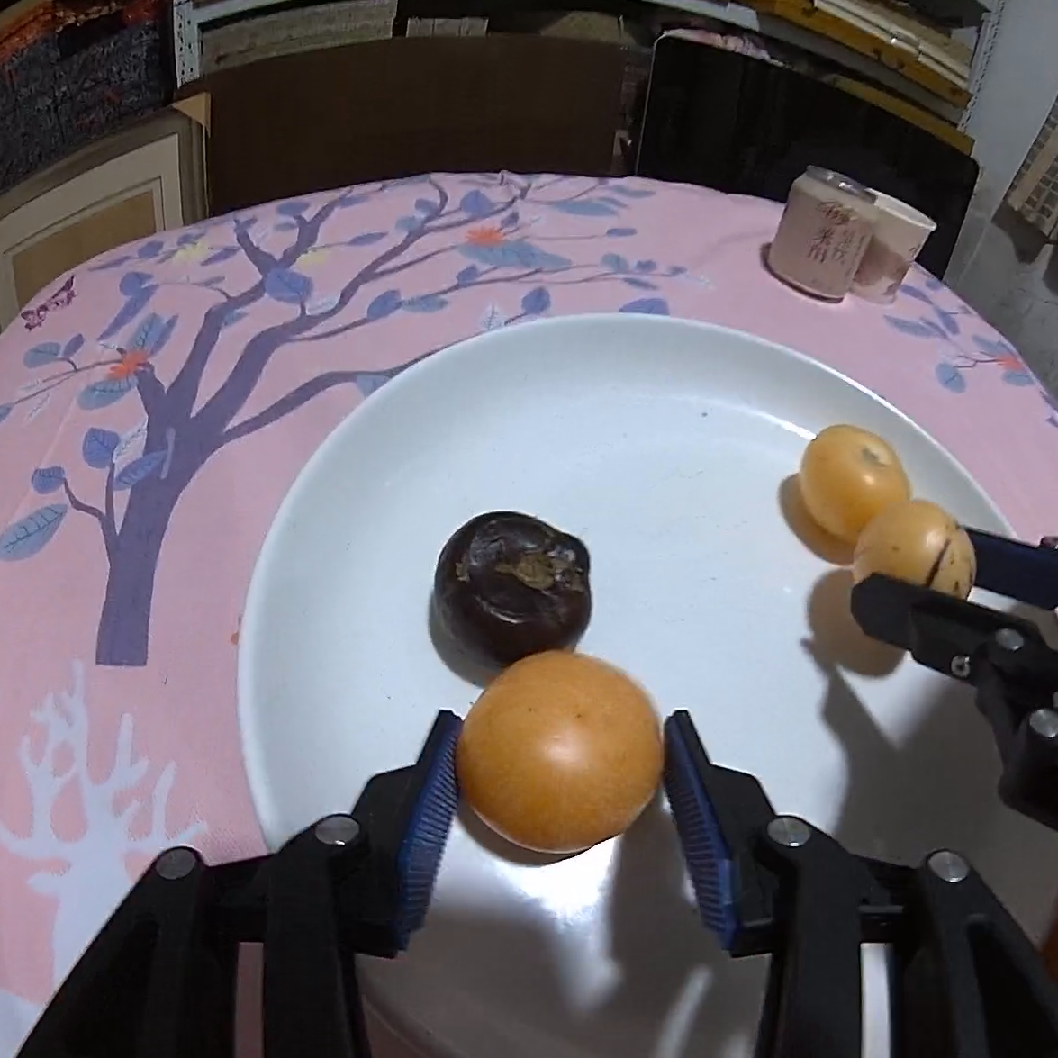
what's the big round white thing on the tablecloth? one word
Plate

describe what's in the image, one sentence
A black gripper is positioned around an orange fruit on a white plate, with a dark fruit and two smaller yellow-orange fruits nearby, a second gripper at the right, and a pink tree-patterned tablecloth underneath.

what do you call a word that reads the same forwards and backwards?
A palindrome

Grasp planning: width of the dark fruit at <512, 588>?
My estimate is 1.6 in.

